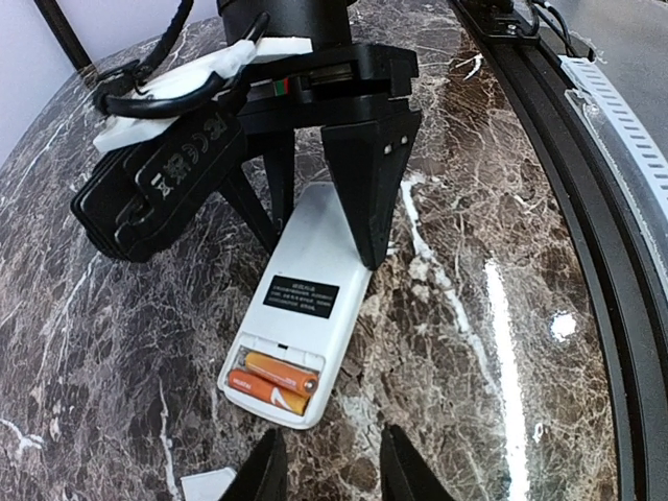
Query: Depth to point <46, 375>, please.
Result: 7.7in.
Query: Identify whichever of point <241, 294> and point <330, 276> lies farther from the camera.
Result: Point <241, 294>.
Query: Who's farther from the camera here, point <197, 379> or point <527, 357>?
Result: Point <197, 379>.
